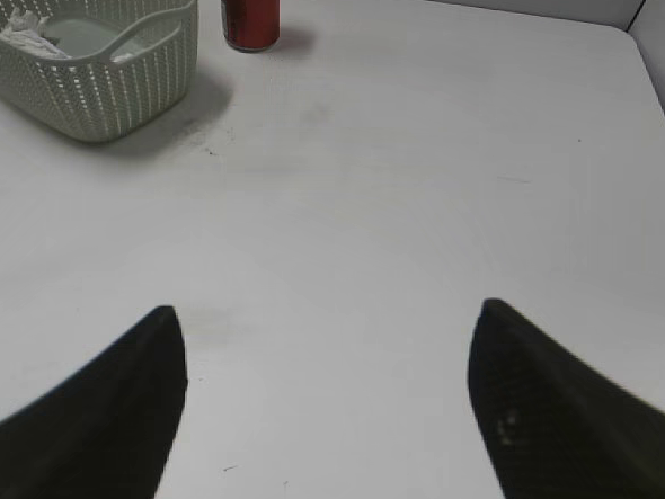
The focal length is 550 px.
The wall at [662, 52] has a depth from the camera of 53 cm.
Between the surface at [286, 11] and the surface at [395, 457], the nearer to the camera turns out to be the surface at [395, 457].
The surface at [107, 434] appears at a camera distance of 8 cm.
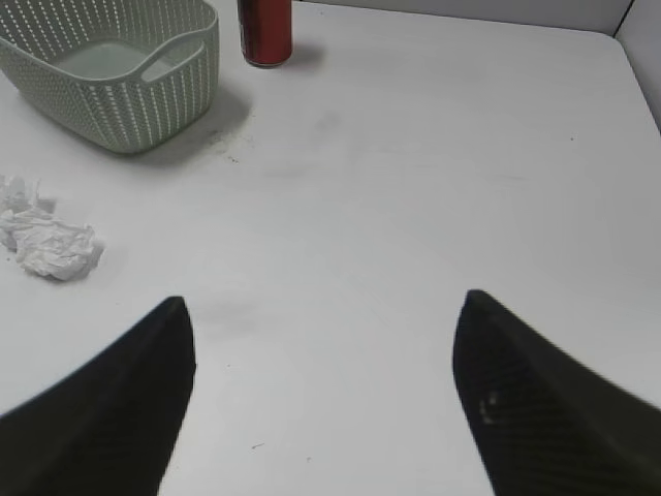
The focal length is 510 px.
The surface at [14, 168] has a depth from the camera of 43 cm.
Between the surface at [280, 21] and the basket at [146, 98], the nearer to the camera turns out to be the basket at [146, 98].
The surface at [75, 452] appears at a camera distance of 6 cm.
